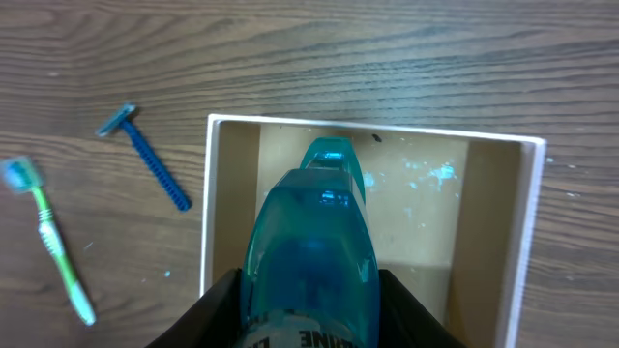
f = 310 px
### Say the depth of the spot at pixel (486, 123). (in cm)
Maybe 26.0 centimetres.

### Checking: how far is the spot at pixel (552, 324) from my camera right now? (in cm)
About 26.9 centimetres.

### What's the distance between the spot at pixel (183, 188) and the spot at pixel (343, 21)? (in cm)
Around 21.4 centimetres, point to point.

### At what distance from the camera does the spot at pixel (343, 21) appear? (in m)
It's roughly 0.269 metres from the lens.

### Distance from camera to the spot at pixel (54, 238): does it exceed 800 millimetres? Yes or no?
no

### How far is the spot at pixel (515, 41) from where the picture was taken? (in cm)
25.1 centimetres or so.

